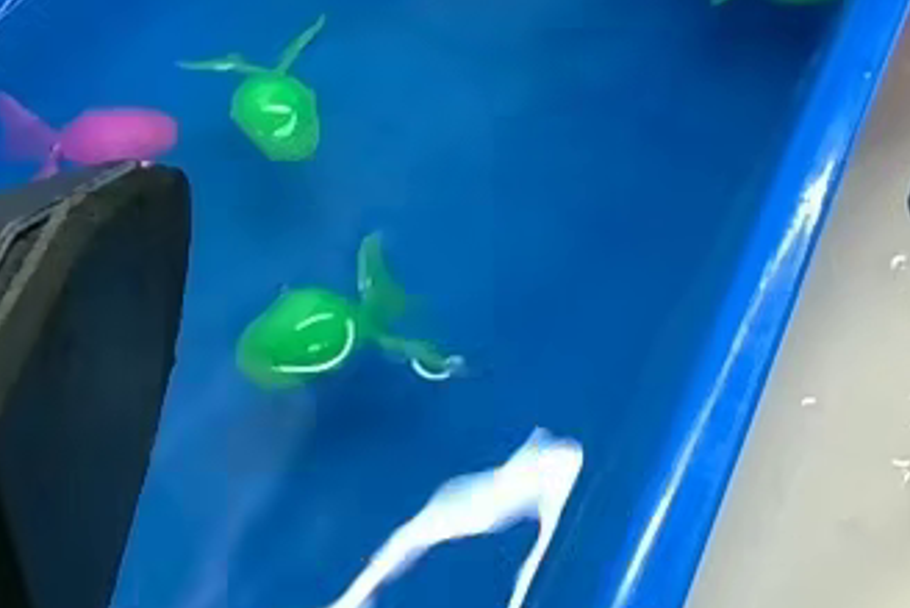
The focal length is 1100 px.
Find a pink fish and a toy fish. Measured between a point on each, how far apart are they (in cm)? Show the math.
Pink fish: at (101, 137), depth: about 23.0 cm
Toy fish: at (276, 109), depth: about 23.4 cm
Gap across the image: about 3.7 cm
Depth gap = 23.4 - 23.0 = 0.4 cm
Distance = sqrt(gap across the image^2 + depth gap^2) = sqrt(3.7^2 + 0.4^2) = 3.7 cm
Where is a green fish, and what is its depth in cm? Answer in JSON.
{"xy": [306, 334], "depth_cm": 21.3}
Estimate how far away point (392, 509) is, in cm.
20.2
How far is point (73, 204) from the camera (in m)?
0.074
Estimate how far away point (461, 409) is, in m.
0.214
